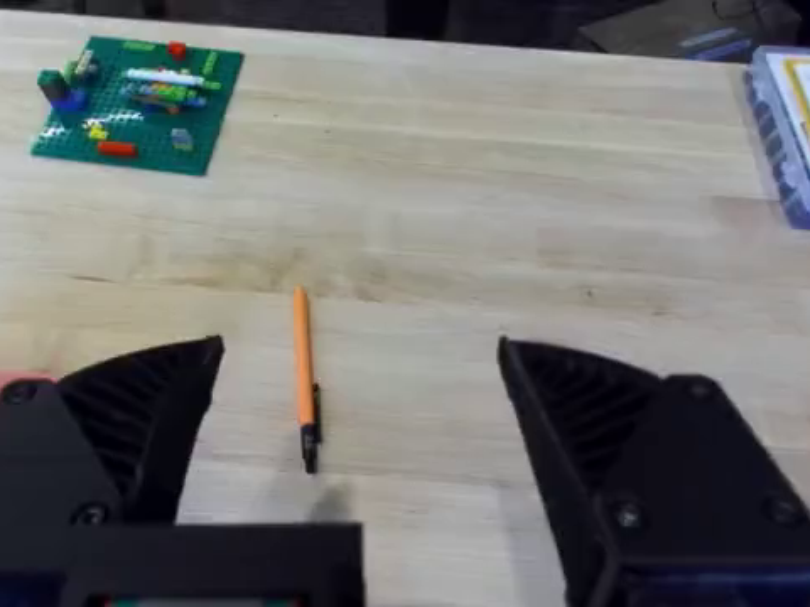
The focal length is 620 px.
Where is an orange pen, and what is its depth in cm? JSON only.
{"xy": [307, 395], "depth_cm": 44.4}
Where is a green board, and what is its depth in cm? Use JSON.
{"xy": [139, 125], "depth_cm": 57.3}
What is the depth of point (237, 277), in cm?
50.2
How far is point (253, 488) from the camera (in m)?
0.422
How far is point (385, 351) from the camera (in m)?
0.473
